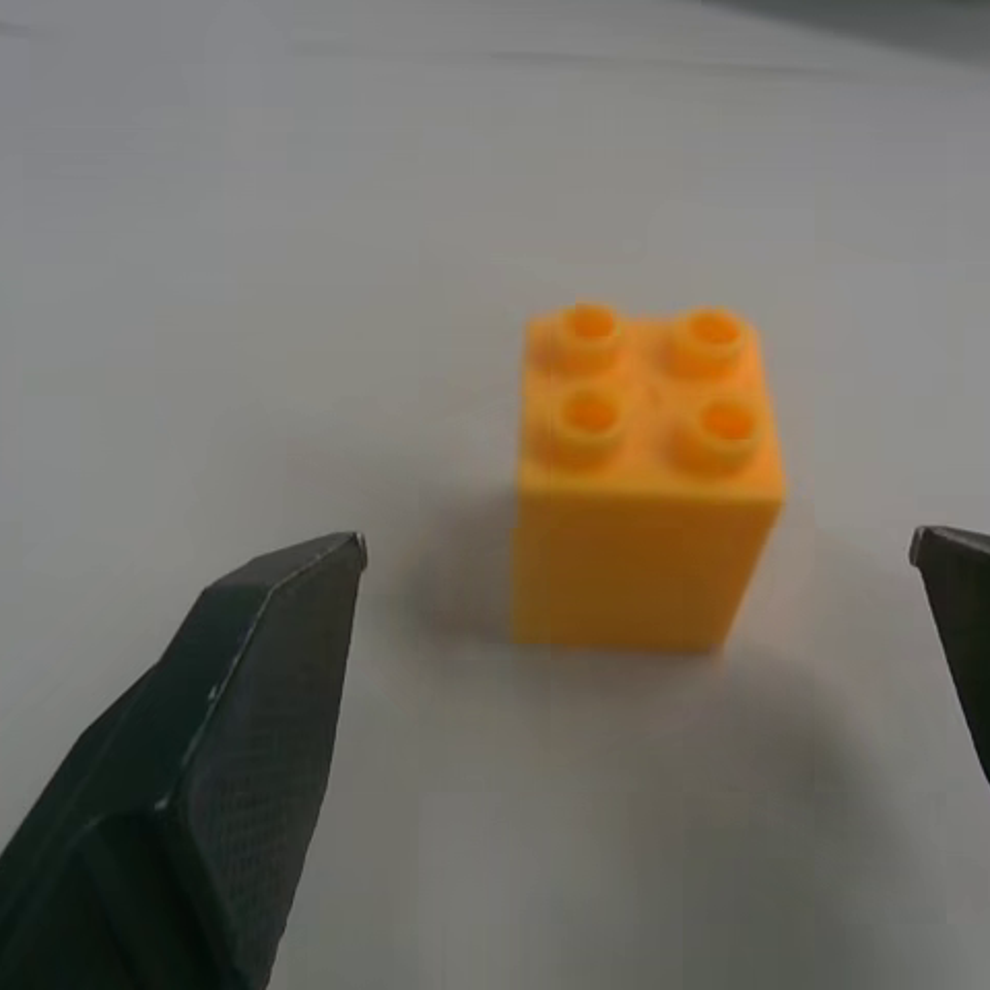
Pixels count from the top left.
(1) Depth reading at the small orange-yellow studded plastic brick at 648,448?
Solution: 0.097 m.
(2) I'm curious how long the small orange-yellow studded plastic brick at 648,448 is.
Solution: 0.046 m.
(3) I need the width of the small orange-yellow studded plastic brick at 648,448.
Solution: 0.031 m.
